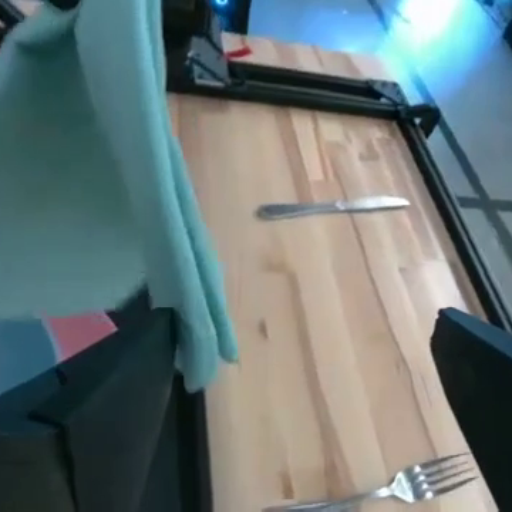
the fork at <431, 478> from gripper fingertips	38.1 centimetres
